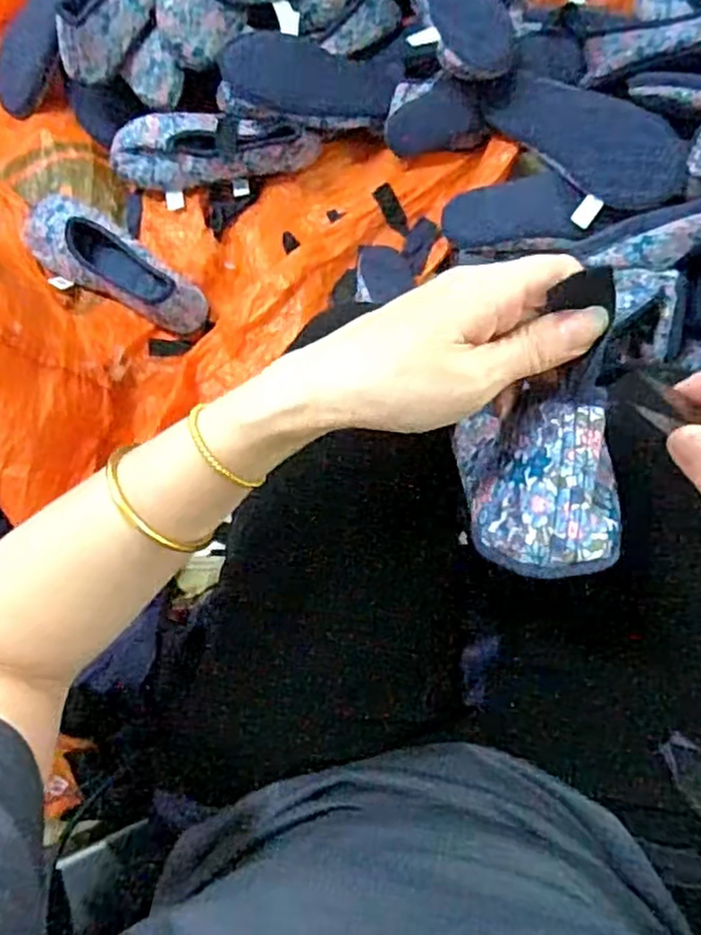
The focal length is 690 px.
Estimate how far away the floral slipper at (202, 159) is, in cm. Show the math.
Opposite edges: (109, 154), (318, 154)
Actual span parallel to the image plane ≈ 26.6 cm
Span in the image = 318 - 109 = 209 px
Distance from the camera = focal length · actual span / span in the image = 690 · 26.6 / 209 = 87.8 cm
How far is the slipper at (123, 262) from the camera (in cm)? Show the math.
Opposite edges: (27, 216), (208, 322)
Actual span parallel to the image plane ≈ 25.8 cm
Span in the image = √((208 - 27)² + (322 - 216)²) = 210 px
Distance from the camera = focal length · actual span / span in the image = 690 · 25.8 / 210 = 84.8 cm
